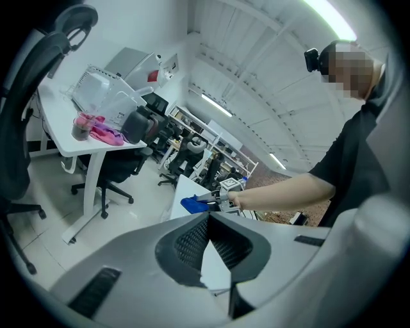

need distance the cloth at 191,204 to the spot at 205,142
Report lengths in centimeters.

133 cm

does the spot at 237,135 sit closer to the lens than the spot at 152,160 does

No

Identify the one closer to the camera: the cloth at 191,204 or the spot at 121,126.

The cloth at 191,204

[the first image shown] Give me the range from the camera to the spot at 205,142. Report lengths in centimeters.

158 cm

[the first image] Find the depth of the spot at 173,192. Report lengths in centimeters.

185 cm

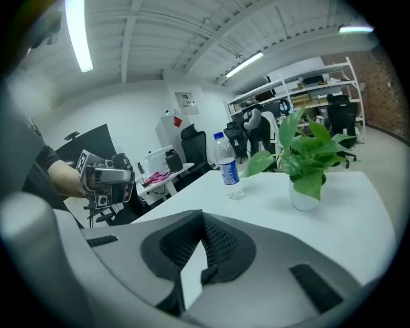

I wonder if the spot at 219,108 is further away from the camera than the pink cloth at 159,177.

Yes

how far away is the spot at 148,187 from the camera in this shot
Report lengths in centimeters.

75 cm

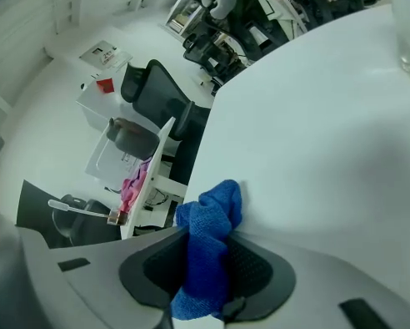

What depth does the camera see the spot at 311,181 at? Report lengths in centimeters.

7 cm

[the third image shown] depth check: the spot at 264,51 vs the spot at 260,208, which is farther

The spot at 264,51

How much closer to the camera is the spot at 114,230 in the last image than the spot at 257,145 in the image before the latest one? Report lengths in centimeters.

72 cm

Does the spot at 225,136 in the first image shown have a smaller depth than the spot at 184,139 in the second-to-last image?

No

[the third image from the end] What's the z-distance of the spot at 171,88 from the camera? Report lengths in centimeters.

228 cm

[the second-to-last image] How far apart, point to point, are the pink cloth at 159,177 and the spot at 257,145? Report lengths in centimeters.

141 cm

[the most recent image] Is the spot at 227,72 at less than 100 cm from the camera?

No

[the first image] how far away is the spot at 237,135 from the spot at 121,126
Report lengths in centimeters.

455 cm

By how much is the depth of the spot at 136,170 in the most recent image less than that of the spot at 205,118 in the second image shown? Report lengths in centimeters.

196 cm

